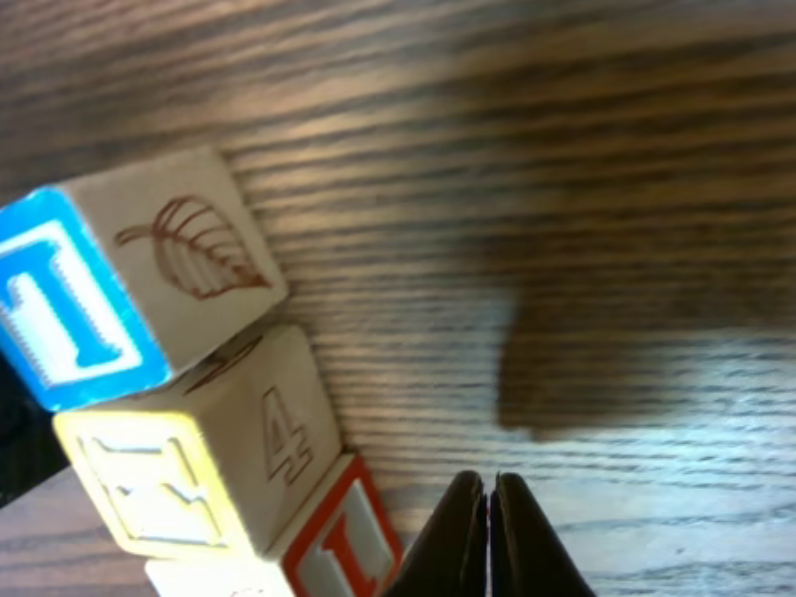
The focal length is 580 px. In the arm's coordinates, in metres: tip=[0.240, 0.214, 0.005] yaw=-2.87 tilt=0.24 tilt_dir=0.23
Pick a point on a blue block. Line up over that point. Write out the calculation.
Blue block: at (25, 262)
Going straight down, the gripper lands at: (505, 444)
Gap right in the image ≈ -0.062 m
Gap up in the image ≈ 0.041 m
Image right, in the arm's axes = (cos(yaw), sin(yaw)) = (cos(-2.87), sin(-2.87)) = (-0.963, -0.268)
Image up, in the arm's axes = (-sin(yaw), cos(yaw)) = (0.268, -0.963)
Move = gap right · image right + gap up · image up = -0.062 · (-0.963, -0.268) + 0.041 · (0.268, -0.963) = (0.071, -0.023) m
Target = tip + move = (0.240, 0.214) + (0.071, -0.023) = (0.311, 0.191) m
Distance to move = √(0.071² + (-0.023)²) = 0.075 m
Already lined up (within 0.02 m)? 0.075 ≥ 0.02, so no
